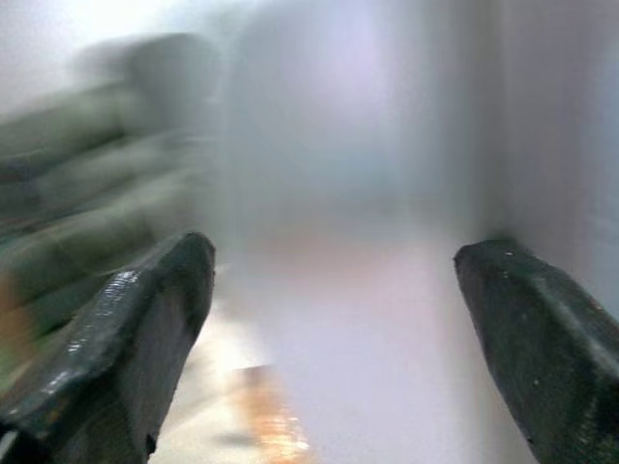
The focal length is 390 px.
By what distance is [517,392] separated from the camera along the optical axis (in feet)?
0.238

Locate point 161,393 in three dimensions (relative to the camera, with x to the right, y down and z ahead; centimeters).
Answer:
(-2.9, 3.2, 7.5)

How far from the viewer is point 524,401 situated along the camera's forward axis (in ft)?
0.231

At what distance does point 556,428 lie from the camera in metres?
0.063

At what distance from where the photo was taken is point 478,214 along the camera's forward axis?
95mm

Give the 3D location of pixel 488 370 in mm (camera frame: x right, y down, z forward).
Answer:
(40, 32, 87)

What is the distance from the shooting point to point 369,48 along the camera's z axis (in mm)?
104

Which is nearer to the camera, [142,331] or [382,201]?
[142,331]

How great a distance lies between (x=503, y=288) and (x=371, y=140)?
0.171 feet

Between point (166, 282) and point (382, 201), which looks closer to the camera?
point (166, 282)

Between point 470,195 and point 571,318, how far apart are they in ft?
0.128

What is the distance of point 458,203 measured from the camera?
0.096m

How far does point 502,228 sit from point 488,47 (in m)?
0.042

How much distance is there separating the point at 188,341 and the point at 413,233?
6.6 centimetres

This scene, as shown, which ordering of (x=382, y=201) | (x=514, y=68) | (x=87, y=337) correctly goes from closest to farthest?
(x=87, y=337), (x=514, y=68), (x=382, y=201)

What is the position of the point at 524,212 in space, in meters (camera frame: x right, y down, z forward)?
(0.052, -0.003, 0.094)

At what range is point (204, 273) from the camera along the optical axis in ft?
0.298

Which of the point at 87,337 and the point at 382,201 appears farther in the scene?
the point at 382,201

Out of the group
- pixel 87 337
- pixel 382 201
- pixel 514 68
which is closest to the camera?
pixel 87 337

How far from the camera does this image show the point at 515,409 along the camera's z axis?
0.241ft

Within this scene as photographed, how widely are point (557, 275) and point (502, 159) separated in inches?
1.07

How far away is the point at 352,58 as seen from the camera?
0.108 m
